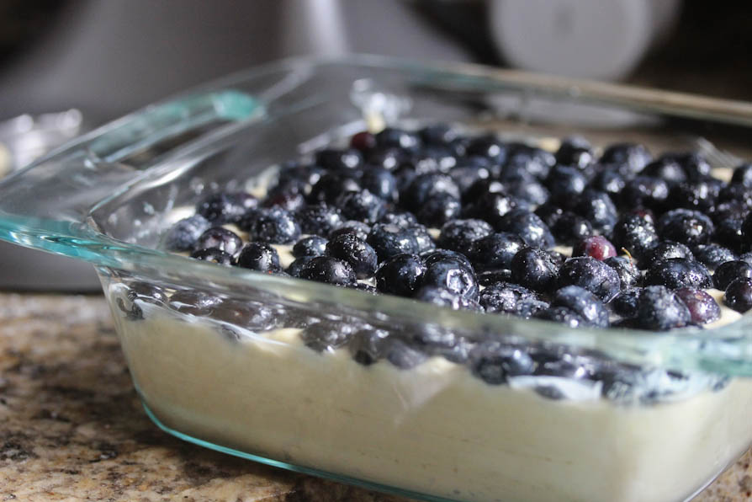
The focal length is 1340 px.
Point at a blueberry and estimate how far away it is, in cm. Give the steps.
Position in the image: (678, 274)
Endpoints: (645, 273), (710, 275)
Span in the image = √((710 − 645)² + (275 − 273)²) = 65 px
True span ≈ 1.5 cm
Depth = focal length × true span / span in the image = 1340 × 1.5 / 65 = 30.9 cm
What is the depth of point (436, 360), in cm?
27.4
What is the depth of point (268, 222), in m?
0.340
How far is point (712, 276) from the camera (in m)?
0.317
